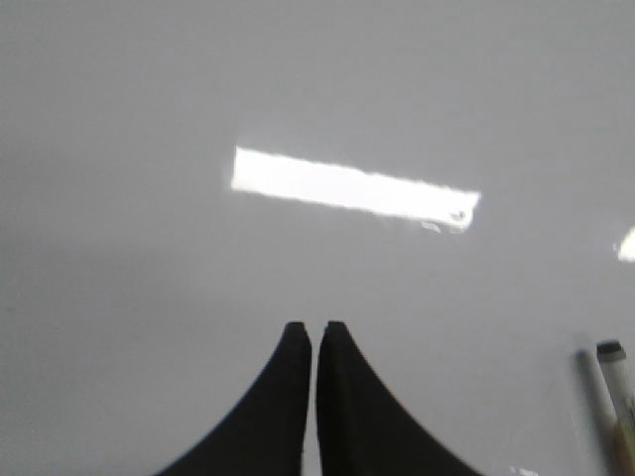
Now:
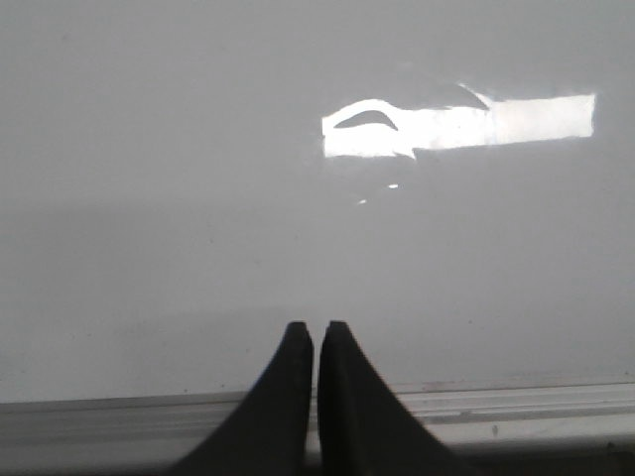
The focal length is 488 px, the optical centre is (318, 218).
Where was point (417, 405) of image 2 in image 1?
out of view
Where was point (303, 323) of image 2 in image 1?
on the gripper
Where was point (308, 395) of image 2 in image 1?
on the gripper
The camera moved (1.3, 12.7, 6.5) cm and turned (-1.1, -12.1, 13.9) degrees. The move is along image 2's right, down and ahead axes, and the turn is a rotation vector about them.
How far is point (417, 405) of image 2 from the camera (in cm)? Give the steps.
Same point in image 1: out of view, so can't triangulate
Depth ≈ 15.8 cm
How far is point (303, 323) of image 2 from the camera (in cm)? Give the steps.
Same point in image 1: it moves with the camera, so can't triangulate
Depth ≈ 11.1 cm
